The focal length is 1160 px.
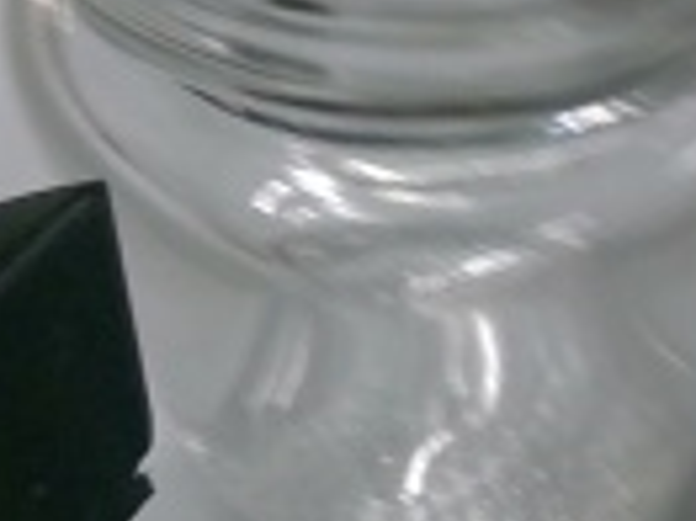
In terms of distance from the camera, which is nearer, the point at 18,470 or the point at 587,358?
the point at 18,470

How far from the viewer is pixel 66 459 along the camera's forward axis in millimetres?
83

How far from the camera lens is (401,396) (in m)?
0.173

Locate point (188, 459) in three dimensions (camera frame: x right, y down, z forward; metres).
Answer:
(-0.022, 0.029, 0.172)

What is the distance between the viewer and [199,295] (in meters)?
0.187

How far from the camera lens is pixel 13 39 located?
0.740 ft

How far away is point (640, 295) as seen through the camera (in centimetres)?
17.9

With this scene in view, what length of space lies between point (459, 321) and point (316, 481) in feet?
0.106

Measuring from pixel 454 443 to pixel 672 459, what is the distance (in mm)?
32

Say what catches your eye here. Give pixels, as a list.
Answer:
- jar [401, 231]

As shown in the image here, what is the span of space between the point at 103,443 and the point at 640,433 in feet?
0.330

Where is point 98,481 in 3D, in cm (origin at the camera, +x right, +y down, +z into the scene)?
(-1.7, 1.5, 8.6)

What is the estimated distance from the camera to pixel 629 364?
0.173 metres

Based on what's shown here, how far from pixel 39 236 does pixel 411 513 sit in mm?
92

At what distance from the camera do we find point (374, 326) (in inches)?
7.07

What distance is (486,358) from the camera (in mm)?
174

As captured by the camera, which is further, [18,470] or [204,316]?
[204,316]
